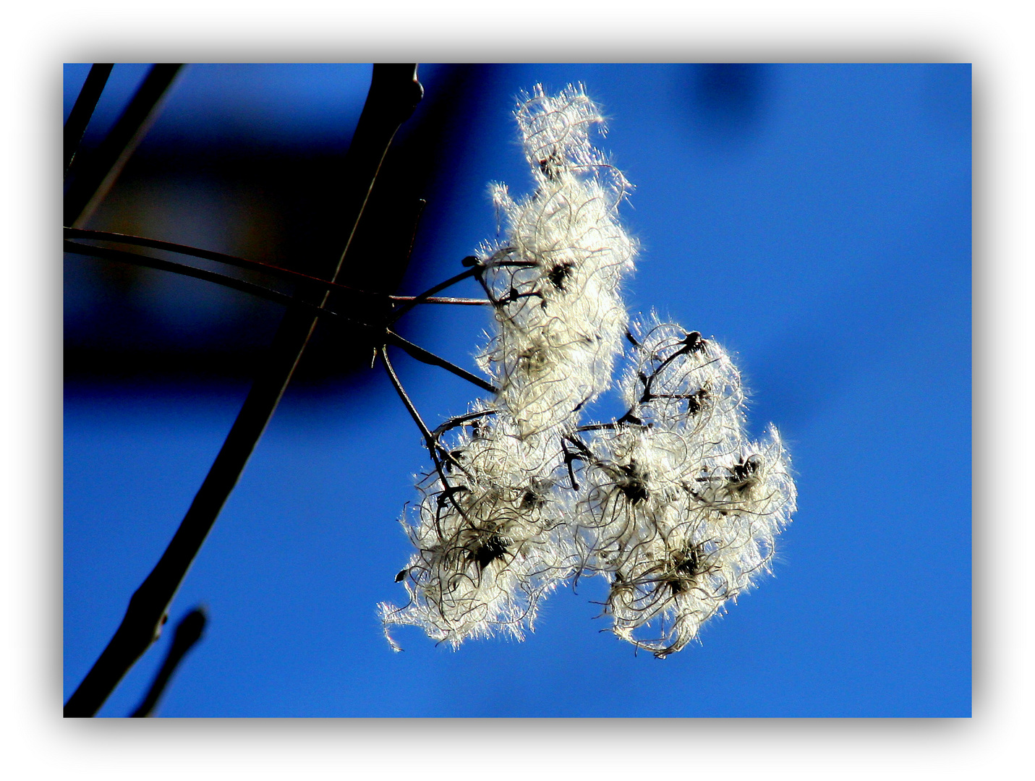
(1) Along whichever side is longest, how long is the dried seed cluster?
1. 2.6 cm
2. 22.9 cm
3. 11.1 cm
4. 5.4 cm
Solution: 3.
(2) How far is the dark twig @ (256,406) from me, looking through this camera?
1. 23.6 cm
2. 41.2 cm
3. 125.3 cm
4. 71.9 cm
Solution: 1.
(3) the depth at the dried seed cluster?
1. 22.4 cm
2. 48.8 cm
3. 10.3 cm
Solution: 1.
